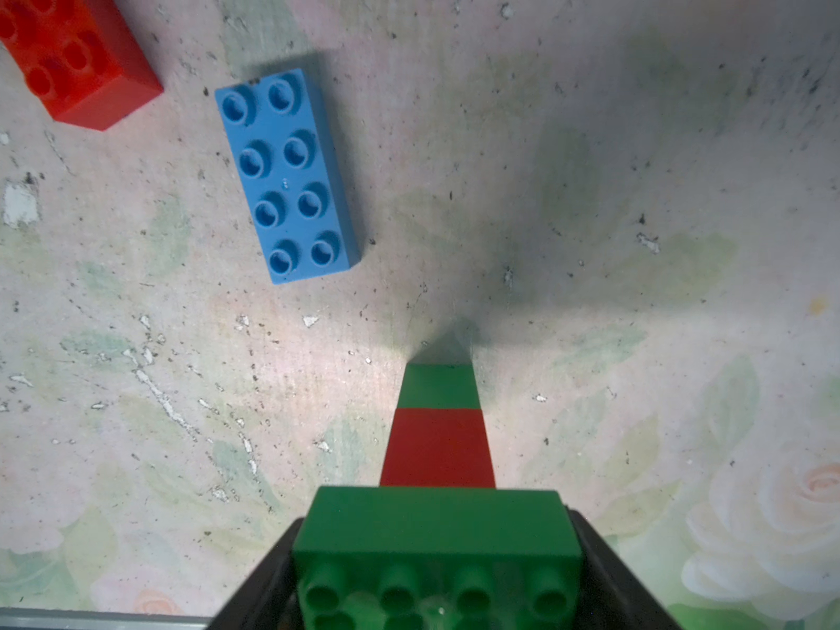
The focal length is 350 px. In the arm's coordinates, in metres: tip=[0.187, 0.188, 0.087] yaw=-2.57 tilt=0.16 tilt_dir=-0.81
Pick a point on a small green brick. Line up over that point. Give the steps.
Small green brick: pixel (439, 385)
Going straight down, the gripper lands at: (430, 526)
Error right in the picture ≈ 0.002 m
Error up in the picture ≈ 0.009 m
Picture right, in the arm's axes = (cos(yaw), sin(yaw)) = (cos(-2.57), sin(-2.57)) = (-0.841, -0.541)
Picture up, in the arm's axes = (-sin(yaw), cos(yaw)) = (0.541, -0.841)
Move = error right × picture right + error up × picture up = 0.002 × (-0.841, -0.541) + 0.009 × (0.541, -0.841) = (0.003, -0.009) m
New position = tip + move = (0.187, 0.188) + (0.003, -0.009) = (0.190, 0.179) m
Length of the move = √(0.003² + (-0.009)²) = 0.009 m
Lined up to begin with (within 0.02 m)? 0.009 < 0.02, so yes
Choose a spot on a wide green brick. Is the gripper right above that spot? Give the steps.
Wide green brick: pixel (438, 524)
Going straight down, the gripper lands at: (430, 526)
Error right in the picture ≈ 0.002 m
Error up in the picture ≈ 0.016 m
Picture right, in the arm's axes = (cos(yaw), sin(yaw)) = (cos(-2.57), sin(-2.57)) = (-0.841, -0.541)
Picture up, in the arm's axes = (-sin(yaw), cos(yaw)) = (0.541, -0.841)
Move = error right × picture right + error up × picture up = 0.002 × (-0.841, -0.541) + 0.016 × (0.541, -0.841) = (0.007, -0.015) m
New position = tip + move = (0.187, 0.188) + (0.007, -0.015) = (0.194, 0.173) m
Length of the move = √(0.007² + (-0.015)²) = 0.017 m
Lined up (within 0.02 m)? 0.017 < 0.02, so yes
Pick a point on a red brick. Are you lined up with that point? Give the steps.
Red brick: pixel (438, 446)
Going straight down, the gripper lands at: (430, 526)
Error right in the picture ≈ 0.002 m
Error up in the picture ≈ 0.007 m
Picture right, in the arm's axes = (cos(yaw), sin(yaw)) = (cos(-2.57), sin(-2.57)) = (-0.841, -0.541)
Picture up, in the arm's axes = (-sin(yaw), cos(yaw)) = (0.541, -0.841)
Move = error right × picture right + error up × picture up = 0.002 × (-0.841, -0.541) + 0.007 × (0.541, -0.841) = (0.002, -0.007) m
New position = tip + move = (0.187, 0.188) + (0.002, -0.007) = (0.189, 0.181) m
Length of the move = √(0.002² + (-0.007)²) = 0.007 m
Lined up (within 0.02 m)? 0.007 < 0.02, so yes
